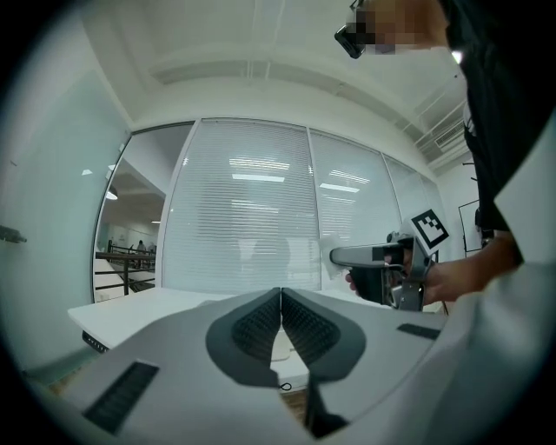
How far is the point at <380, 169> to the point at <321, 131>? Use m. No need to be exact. 0.82 m
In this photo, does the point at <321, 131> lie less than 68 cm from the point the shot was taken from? no
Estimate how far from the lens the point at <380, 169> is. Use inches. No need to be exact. 49 in
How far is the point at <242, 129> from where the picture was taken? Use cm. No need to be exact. 103 cm
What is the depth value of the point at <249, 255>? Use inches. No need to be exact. 32 in
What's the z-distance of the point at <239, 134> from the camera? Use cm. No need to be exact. 101 cm
